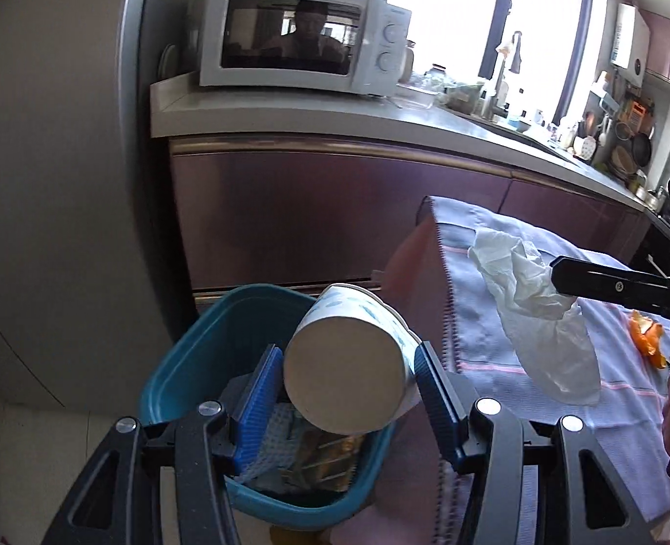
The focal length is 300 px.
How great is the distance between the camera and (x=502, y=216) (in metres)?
0.401

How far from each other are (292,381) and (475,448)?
7.4 cm

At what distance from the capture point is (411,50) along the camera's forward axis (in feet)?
2.456

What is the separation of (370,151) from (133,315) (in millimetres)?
537

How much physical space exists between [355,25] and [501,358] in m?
0.674

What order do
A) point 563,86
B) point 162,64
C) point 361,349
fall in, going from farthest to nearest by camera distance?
point 563,86 → point 162,64 → point 361,349

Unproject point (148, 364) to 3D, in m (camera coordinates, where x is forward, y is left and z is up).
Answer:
(0.573, 0.431, -0.209)

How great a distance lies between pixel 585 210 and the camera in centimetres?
81.3

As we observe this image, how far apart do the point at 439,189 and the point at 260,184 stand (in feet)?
1.197

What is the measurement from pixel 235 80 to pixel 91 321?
58.0 centimetres

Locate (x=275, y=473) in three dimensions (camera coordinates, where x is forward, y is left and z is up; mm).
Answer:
(287, 71, -231)

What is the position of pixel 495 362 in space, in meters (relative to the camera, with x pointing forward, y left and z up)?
(0.202, -0.123, -0.070)

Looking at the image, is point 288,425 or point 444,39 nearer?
point 288,425

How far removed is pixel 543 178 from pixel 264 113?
2.397 feet

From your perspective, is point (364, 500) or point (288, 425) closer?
point (364, 500)

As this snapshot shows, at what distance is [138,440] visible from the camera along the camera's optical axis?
0.064 metres

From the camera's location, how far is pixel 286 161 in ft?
1.569

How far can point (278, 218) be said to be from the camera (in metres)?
0.546

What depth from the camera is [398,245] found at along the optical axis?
67.0 centimetres

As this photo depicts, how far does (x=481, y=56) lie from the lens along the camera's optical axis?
1.017m

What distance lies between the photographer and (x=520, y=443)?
2.35 inches

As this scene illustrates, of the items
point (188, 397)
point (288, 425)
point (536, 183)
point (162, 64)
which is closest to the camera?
point (188, 397)

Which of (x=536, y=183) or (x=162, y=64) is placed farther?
(x=536, y=183)
